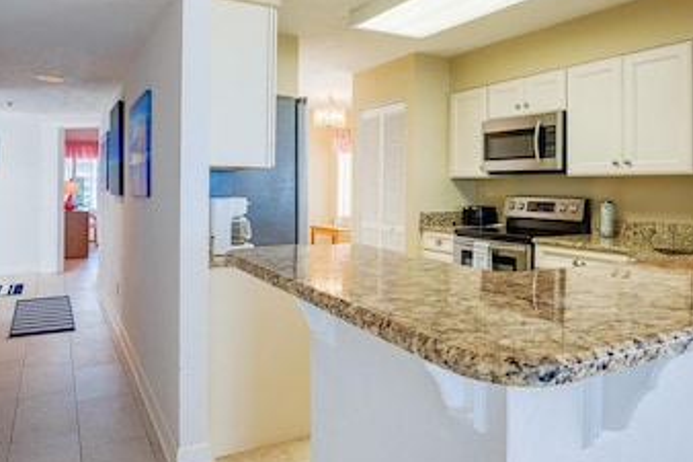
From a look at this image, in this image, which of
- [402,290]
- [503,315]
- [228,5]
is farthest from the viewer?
[228,5]

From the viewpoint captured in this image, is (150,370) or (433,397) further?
(150,370)

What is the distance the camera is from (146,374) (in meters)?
3.31

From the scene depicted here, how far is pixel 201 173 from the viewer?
2433 millimetres

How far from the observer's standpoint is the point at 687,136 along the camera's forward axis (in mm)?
3138

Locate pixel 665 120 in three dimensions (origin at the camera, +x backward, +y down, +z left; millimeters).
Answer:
(-3247, -662, -1875)

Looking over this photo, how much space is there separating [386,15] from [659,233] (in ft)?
7.26

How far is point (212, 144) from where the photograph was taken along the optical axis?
2.55m

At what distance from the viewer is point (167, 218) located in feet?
8.86

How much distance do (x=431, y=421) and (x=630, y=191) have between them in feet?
10.5

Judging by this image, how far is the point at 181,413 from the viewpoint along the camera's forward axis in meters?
2.53

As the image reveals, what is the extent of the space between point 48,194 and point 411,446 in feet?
26.4

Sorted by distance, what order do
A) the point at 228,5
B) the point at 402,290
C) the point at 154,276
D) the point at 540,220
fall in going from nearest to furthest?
the point at 402,290
the point at 228,5
the point at 154,276
the point at 540,220

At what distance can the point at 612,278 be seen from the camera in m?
1.29

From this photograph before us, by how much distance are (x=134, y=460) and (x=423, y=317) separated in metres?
2.29

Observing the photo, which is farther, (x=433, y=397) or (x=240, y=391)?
(x=240, y=391)

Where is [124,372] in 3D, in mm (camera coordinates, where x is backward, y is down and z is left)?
(-3882, 951, 1522)

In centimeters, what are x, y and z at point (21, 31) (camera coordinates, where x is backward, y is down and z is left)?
(-300, -111, 181)

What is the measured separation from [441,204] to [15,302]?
15.1 ft

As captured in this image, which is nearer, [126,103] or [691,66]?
[691,66]

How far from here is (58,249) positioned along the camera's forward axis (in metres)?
7.94

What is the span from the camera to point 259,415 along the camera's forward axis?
280cm

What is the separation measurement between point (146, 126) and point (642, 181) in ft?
10.4
